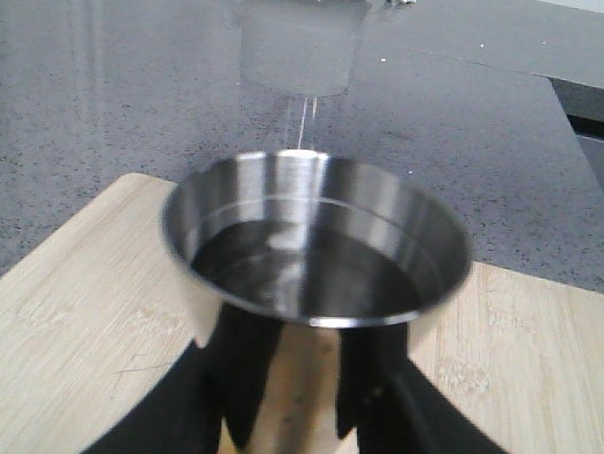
Okay, point (475, 155) versus the jigger at (313, 302): which one's closer to the camera?
1) the jigger at (313, 302)
2) point (475, 155)

1

Point (582, 89) is how far from the camera?
1) 146.3 cm
2) 67.5 cm

2

Point (17, 324) is how far from the camera?
1) 20.5 cm
2) 10.4 cm

1

What's the camera's distance to point (413, 74)?
1) 27.7 cm
2) 41.0 cm
3) 60.8 cm

3

Depth of point (405, 441) from the viewer?
1) 13.6 cm
2) 6.4 cm
3) 9.3 cm
4) 19.7 cm

3

Between the jigger at (313, 302) and point (17, 324), what's the distance?
1) 7.6 cm
2) 13.7 cm

2

